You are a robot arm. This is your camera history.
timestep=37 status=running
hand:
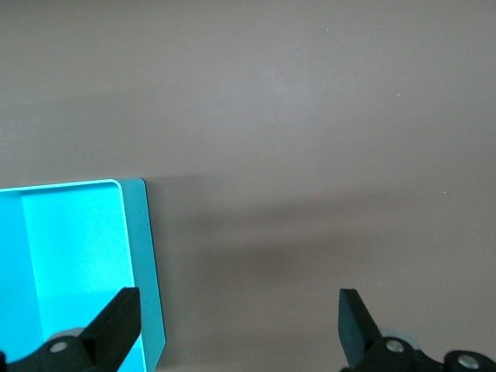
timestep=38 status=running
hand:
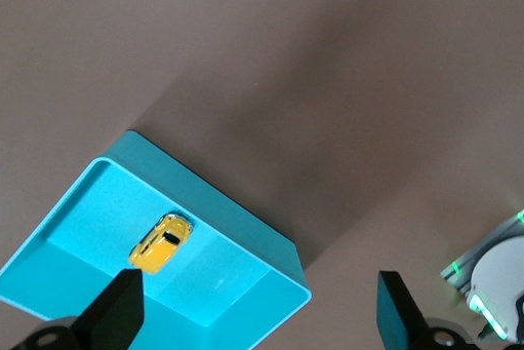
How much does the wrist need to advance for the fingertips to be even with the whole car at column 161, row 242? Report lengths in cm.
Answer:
35.9
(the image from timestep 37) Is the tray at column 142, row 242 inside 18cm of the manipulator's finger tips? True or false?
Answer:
False
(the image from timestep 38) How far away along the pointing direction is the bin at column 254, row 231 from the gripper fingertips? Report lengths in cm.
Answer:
36.0
